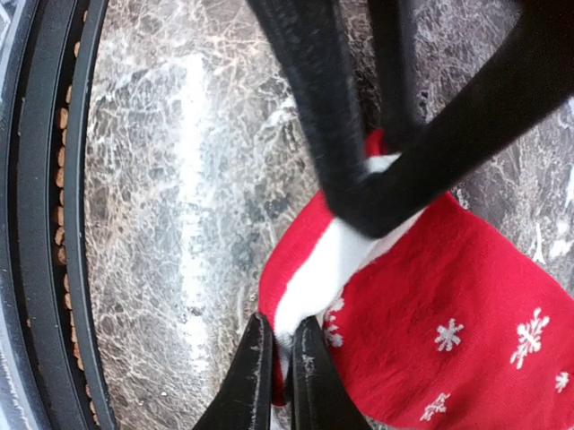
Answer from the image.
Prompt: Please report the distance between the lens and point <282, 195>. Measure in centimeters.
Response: about 9.6 centimeters

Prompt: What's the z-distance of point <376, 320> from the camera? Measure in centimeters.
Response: about 8.9 centimeters

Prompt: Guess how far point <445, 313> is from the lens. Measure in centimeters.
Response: about 8.8 centimeters

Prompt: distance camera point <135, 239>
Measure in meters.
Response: about 0.099 meters

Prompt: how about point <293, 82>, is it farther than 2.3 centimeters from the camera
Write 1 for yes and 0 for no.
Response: 1

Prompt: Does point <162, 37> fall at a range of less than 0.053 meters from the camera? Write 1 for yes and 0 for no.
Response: 0

